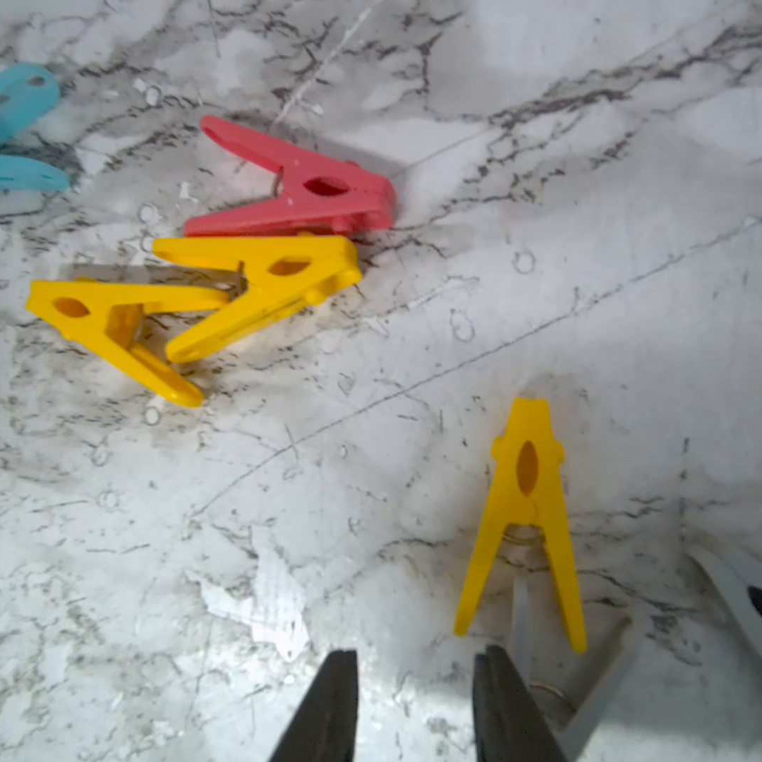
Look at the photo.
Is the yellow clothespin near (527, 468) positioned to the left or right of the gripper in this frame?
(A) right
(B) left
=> (A) right
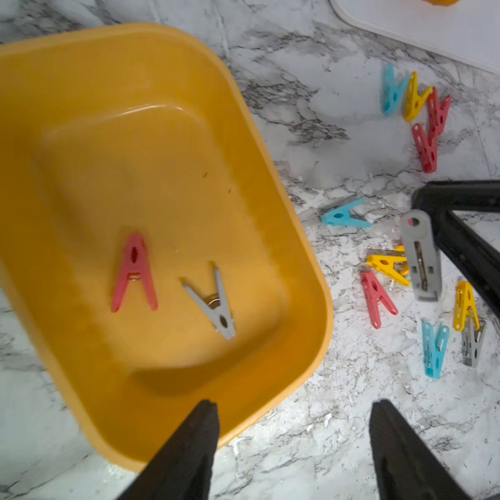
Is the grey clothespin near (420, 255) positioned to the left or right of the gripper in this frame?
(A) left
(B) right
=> (B) right
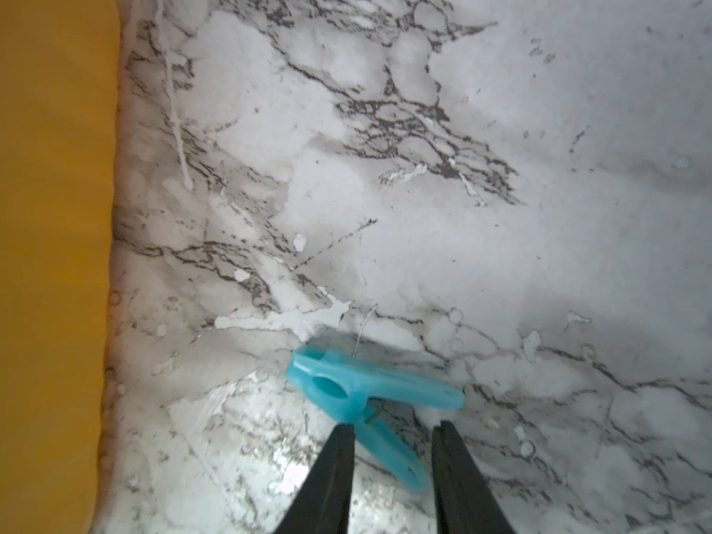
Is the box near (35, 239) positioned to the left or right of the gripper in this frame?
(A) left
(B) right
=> (A) left
